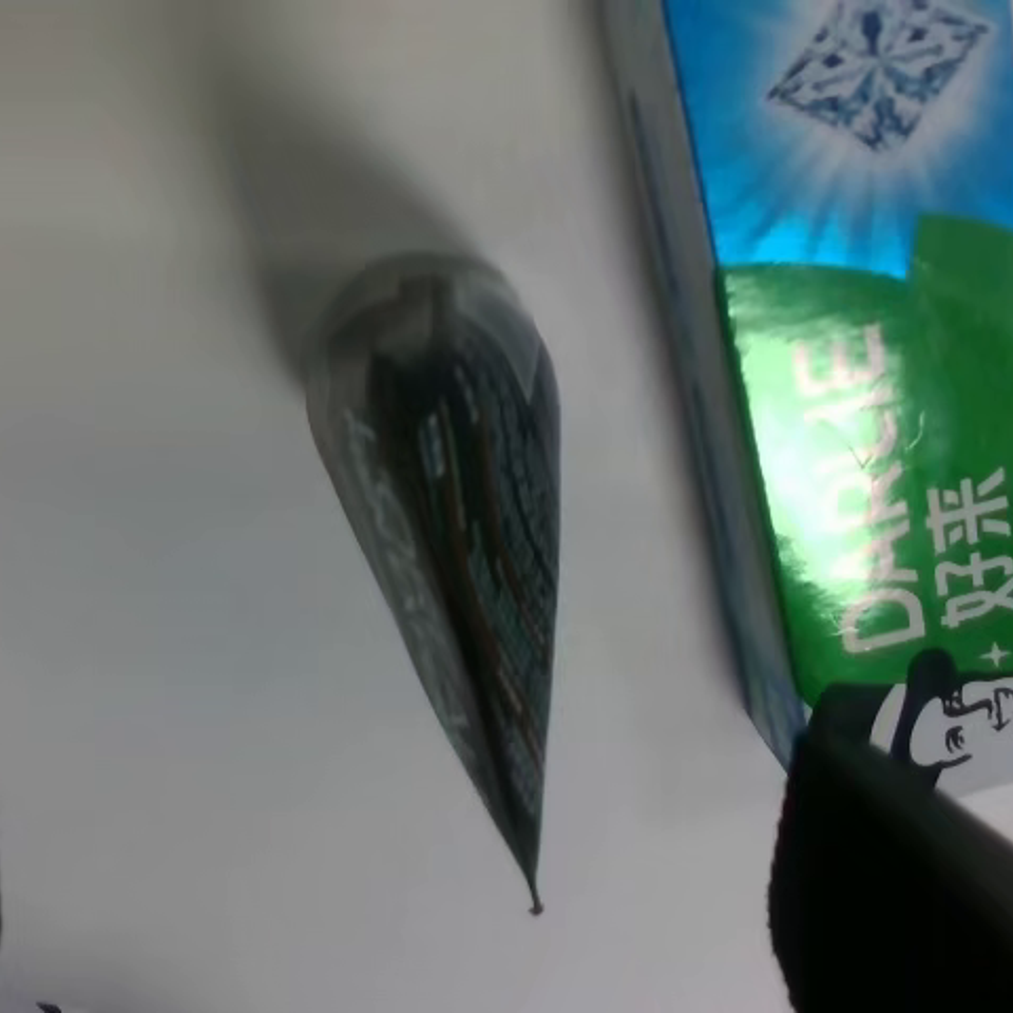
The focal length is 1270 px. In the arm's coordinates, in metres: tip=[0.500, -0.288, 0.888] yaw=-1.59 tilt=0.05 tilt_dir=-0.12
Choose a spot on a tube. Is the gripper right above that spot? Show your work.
Tube: pixel (461, 530)
Where the gripper would land: (392, 619)
Offset right in the picture ≈ 0.009 m
Offset up in the picture ≈ 0.012 m
Picture right, in the arm's axes = (cos(yaw), sin(yaw)) = (cos(-1.59), sin(-1.59)) = (-0.019, -1.000)
Picture up, in the arm's axes = (-sin(yaw), cos(yaw)) = (1.000, -0.019)
Move = offset right × picture right + offset up × picture up = 0.009 × (-0.019, -1.000) + 0.012 × (1.000, -0.019) = (0.012, -0.009) m
Goal = tip + move = (0.500, -0.288) + (0.012, -0.009) = (0.512, -0.297) m
Length of the move = √(0.012² + (-0.009)²) = 0.015 m
Lined up (within 0.02 m)? 0.015 < 0.02, so yes
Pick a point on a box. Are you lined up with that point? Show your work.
Box: pixel (830, 317)
Where the gripper would land: (392, 619)
Offset right in the picture ≈ 0.078 m
Offset up in the picture ≈ 0.025 m
Picture right, in the arm's axes = (cos(yaw), sin(yaw)) = (cos(-1.59), sin(-1.59)) = (-0.019, -1.000)
Picture up, in the arm's axes = (-sin(yaw), cos(yaw)) = (1.000, -0.019)
Move = offset right × picture right + offset up × picture up = 0.078 × (-0.019, -1.000) + 0.025 × (1.000, -0.019) = (0.024, -0.078) m
Goal = tip + move = (0.500, -0.288) + (0.024, -0.078) = (0.524, -0.366) m
Length of the move = √(0.024² + (-0.078)²) = 0.082 m
Lined up (within 0.02 m)? 0.082 ≥ 0.02, so no
